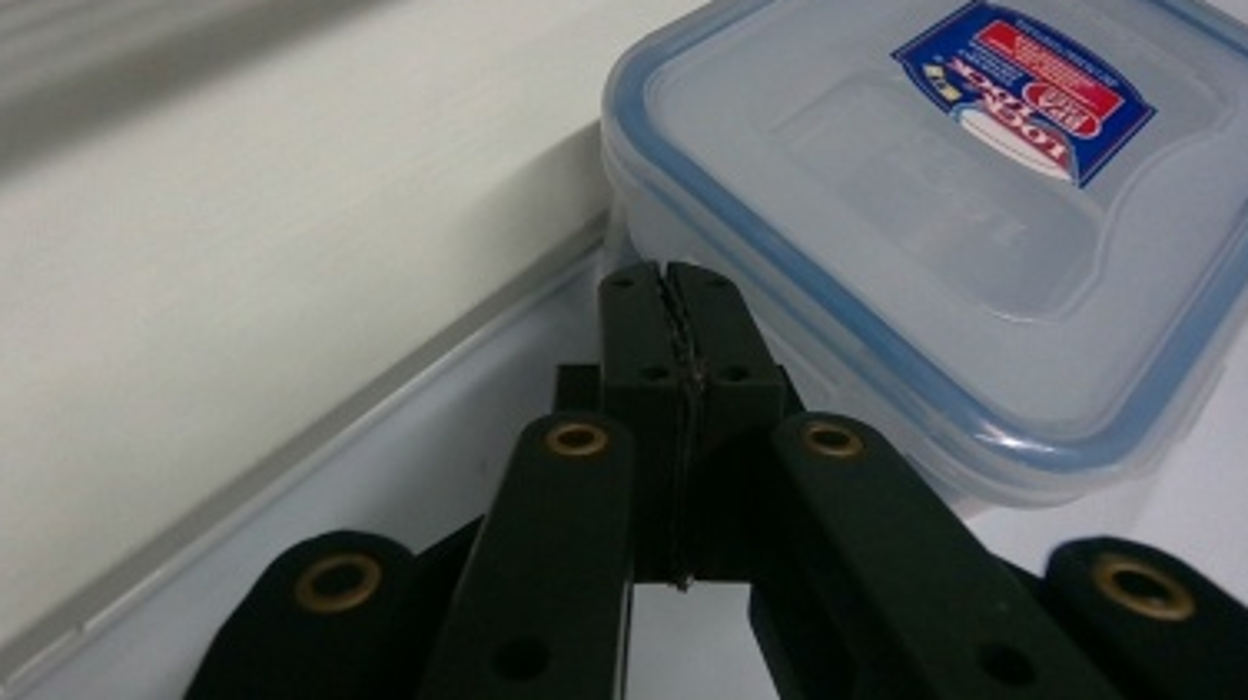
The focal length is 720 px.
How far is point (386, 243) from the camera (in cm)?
13.5
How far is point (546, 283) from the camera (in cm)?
14.7
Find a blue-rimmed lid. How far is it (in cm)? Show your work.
Position in the image: (954, 154)
Endpoints: (678, 21), (1235, 338)
Size in the image = √((1235 - 678)² + (338 - 21)²) = 641 px
Real size ≈ 9.4 cm
Depth = focal length · real size / size in the image = 720 · 9.4 / 641 = 10.6 cm
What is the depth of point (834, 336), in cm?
9.6
